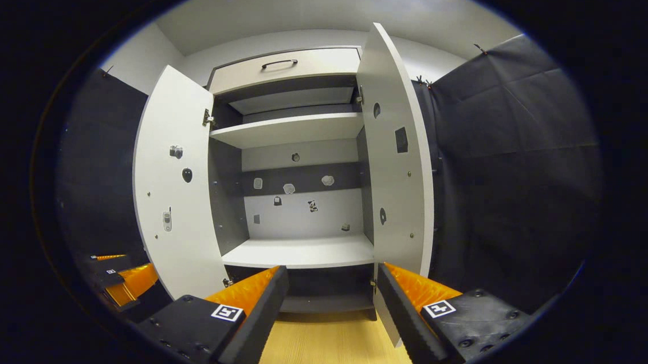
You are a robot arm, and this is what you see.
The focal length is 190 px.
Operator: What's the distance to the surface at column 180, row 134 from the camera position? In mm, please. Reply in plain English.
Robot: Looking through the camera, the surface at column 180, row 134 is about 340 millimeters away.
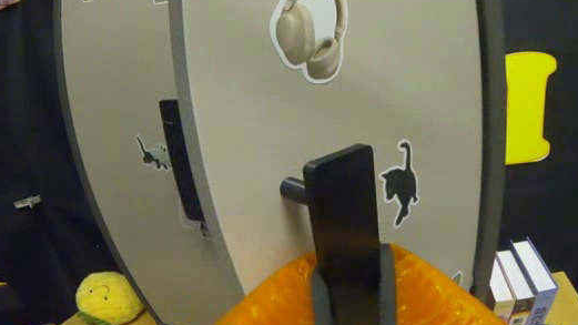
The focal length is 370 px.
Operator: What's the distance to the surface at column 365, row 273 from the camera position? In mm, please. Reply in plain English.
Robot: Looking through the camera, the surface at column 365, row 273 is about 133 millimeters away.
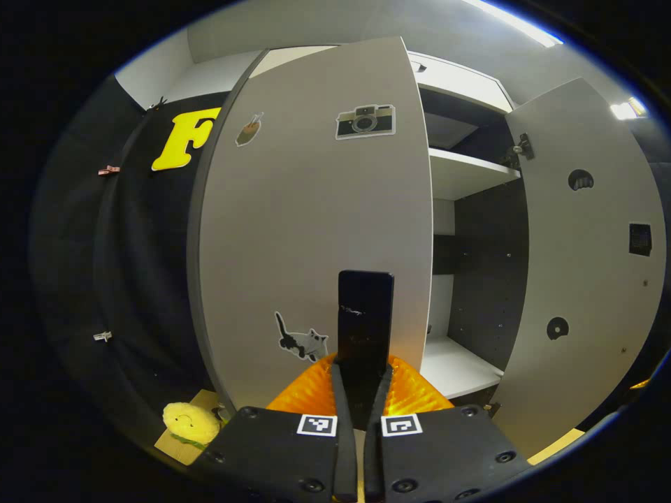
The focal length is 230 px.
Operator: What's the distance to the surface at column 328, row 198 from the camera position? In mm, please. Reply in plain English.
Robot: Looking through the camera, the surface at column 328, row 198 is about 185 millimeters away.
